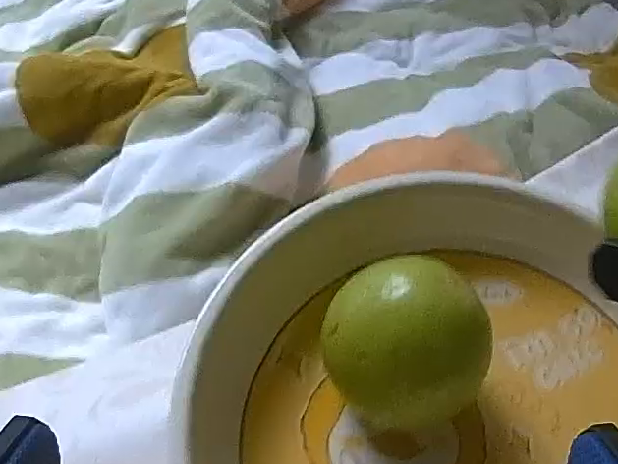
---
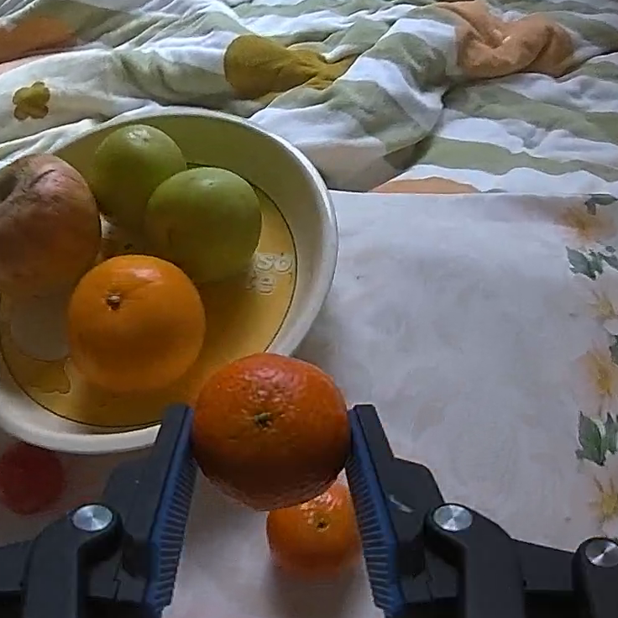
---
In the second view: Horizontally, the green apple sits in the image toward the left.
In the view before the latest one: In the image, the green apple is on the right.
